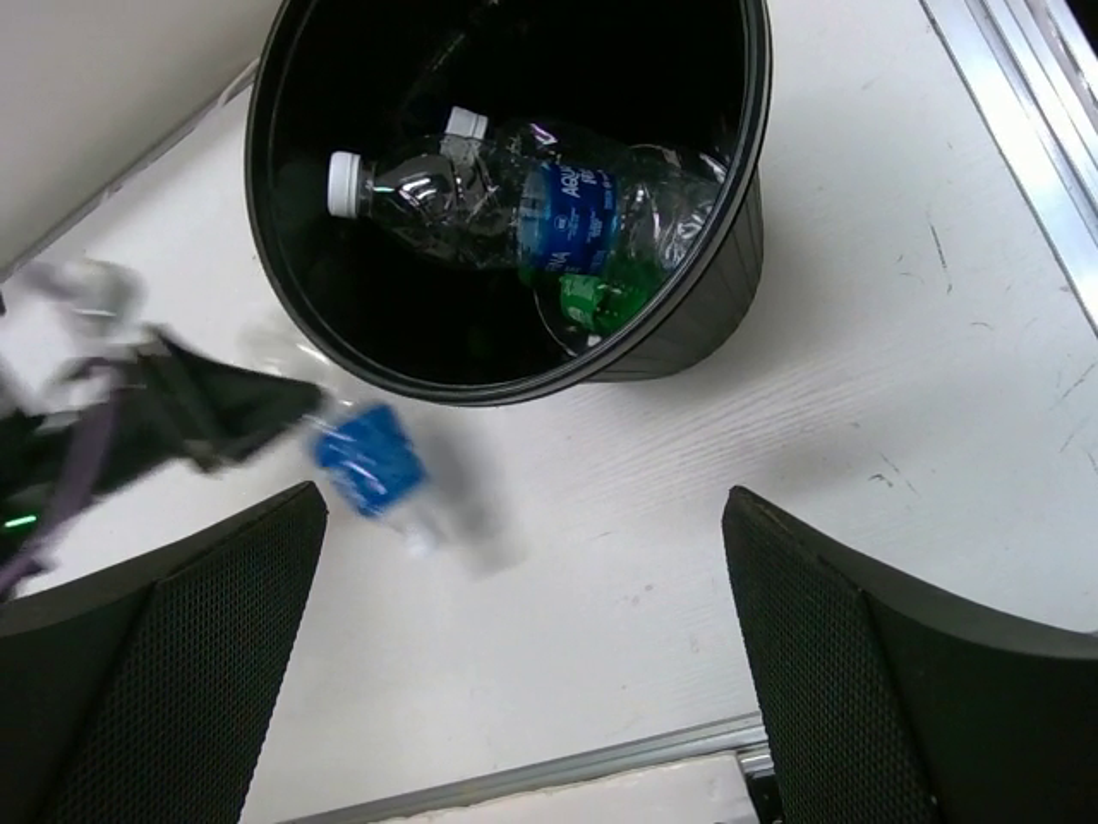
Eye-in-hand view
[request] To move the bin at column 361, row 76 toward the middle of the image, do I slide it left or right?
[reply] Right.
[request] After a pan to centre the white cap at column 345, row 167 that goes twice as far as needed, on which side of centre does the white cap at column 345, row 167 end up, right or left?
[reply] Right.
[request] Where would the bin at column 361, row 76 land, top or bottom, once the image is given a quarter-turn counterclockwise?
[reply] Bottom.
